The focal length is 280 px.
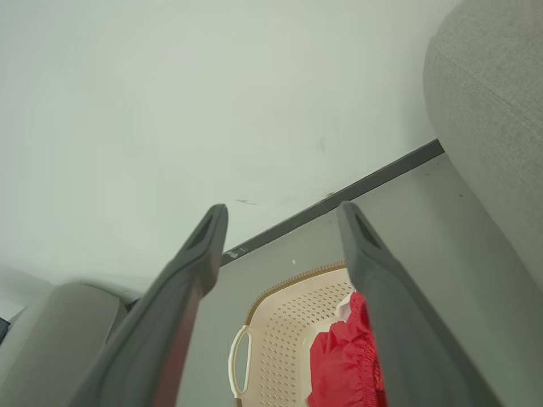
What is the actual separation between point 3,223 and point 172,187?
603 mm

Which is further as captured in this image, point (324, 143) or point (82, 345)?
point (82, 345)

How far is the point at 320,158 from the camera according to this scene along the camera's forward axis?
0.630 meters

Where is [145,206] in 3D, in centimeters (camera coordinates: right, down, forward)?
(-34.4, 0.6, 75.6)

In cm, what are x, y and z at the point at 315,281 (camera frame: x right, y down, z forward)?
(8.0, 13.8, 49.6)

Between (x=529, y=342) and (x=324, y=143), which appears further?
(x=324, y=143)

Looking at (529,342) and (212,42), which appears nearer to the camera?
(529,342)

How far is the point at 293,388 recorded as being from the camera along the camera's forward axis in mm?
520

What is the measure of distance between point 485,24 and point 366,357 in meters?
0.401

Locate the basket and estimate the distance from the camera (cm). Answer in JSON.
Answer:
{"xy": [278, 322], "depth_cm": 55.5}

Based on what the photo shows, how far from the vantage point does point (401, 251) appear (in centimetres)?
55.3

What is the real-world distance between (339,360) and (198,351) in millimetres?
526

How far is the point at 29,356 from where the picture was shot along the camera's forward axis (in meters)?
0.737

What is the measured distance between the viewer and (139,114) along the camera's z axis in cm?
55.9

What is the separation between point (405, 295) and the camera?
0.223 ft

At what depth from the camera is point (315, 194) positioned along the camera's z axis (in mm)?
715

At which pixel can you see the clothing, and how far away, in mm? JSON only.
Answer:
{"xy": [347, 362], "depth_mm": 387}

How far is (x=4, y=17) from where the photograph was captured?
42.7cm

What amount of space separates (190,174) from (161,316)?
2.094 ft

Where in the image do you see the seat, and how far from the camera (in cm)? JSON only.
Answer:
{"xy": [539, 113], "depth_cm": 19.1}
